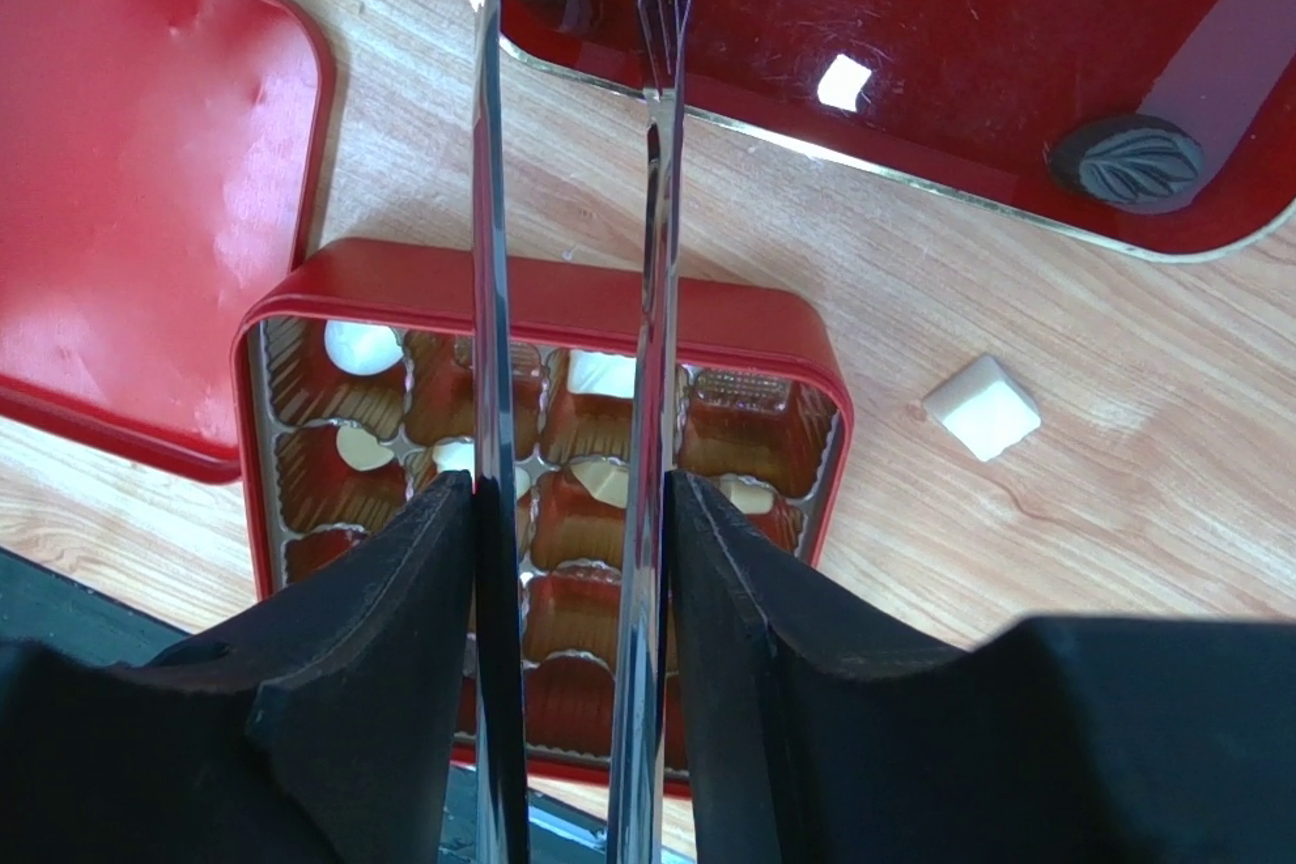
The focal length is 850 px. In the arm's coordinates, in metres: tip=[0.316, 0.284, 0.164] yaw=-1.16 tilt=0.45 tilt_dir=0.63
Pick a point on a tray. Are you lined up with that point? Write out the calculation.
Tray: pixel (999, 1)
Spot straight below the gripper: (616, 255)
Gap right in the picture: about 0.107 m
Gap up in the picture: about 0.077 m
Picture right, in the arm's axes = (cos(yaw), sin(yaw)) = (cos(-1.16), sin(-1.16)) = (0.399, -0.917)
Picture up, in the arm's axes = (-sin(yaw), cos(yaw)) = (0.917, 0.399)
Move = gap right * picture right + gap up * picture up = 0.107 * (0.399, -0.917) + 0.077 * (0.917, 0.399) = (0.113, -0.067) m
Goal = tip + move = (0.316, 0.284) + (0.113, -0.067) = (0.429, 0.217) m
Distance to move = sqrt(0.113^2 + (-0.067)^2) = 0.131 m
Lined up (within 0.02 m)? 0.131 >= 0.02, so no
